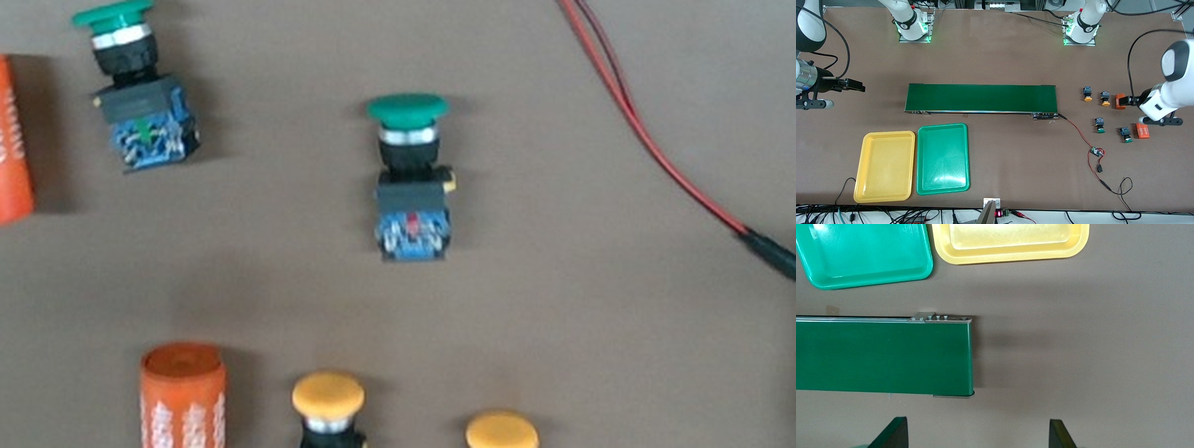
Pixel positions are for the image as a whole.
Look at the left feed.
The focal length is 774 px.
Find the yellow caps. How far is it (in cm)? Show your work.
Pixel: (329, 401)
Edges: (291, 398), (365, 398)
Span in the image = 365 - 291 = 74 px
True span: about 4.0 cm
Distance from the camera = focal length * true span / span in the image = 774 * 4.0 / 74 = 41.8 cm
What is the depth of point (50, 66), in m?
0.391
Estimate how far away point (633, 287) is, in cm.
41.1
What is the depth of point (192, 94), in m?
0.392
